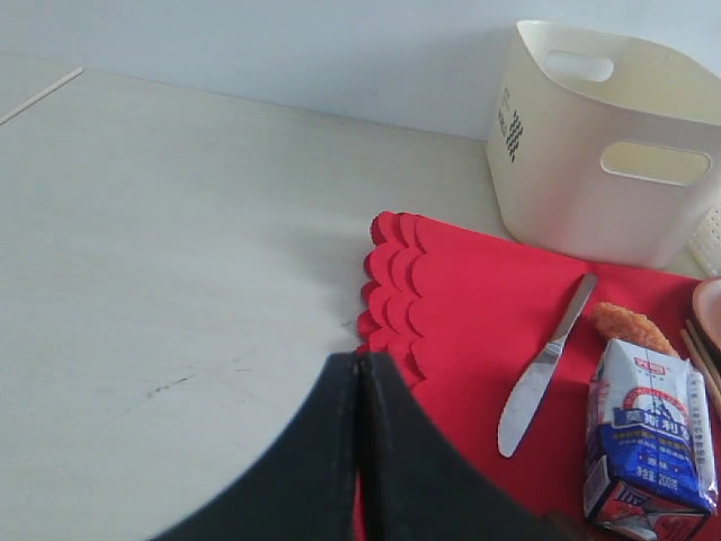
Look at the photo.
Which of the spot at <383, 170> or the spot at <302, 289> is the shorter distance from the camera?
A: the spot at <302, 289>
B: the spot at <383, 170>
A

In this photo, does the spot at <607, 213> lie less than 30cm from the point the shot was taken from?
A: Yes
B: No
B

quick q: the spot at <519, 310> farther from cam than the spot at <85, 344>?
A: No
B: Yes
B

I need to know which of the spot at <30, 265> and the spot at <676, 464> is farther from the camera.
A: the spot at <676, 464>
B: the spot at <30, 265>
B

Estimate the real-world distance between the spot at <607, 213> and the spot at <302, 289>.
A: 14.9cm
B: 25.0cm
B

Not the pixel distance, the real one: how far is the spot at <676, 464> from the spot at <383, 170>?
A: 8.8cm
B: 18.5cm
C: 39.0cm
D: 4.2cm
C

